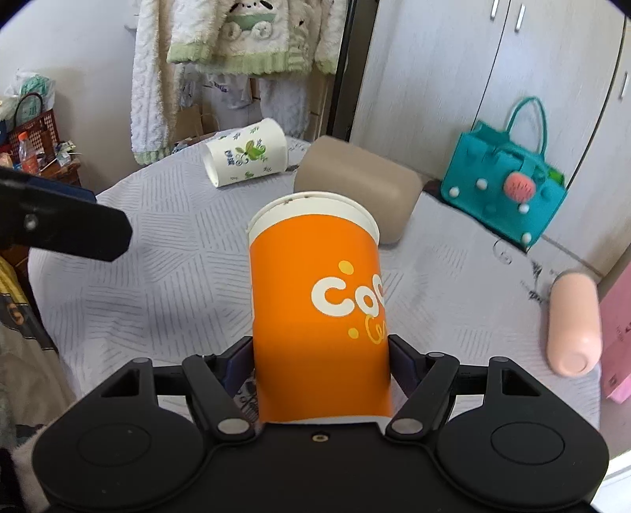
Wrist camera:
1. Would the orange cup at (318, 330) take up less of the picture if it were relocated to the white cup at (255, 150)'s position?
yes
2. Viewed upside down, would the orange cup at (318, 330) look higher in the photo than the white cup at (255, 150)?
yes
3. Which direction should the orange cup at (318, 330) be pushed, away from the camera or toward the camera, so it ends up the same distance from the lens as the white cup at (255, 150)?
away from the camera
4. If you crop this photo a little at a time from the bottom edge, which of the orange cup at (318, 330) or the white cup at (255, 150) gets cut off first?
the orange cup
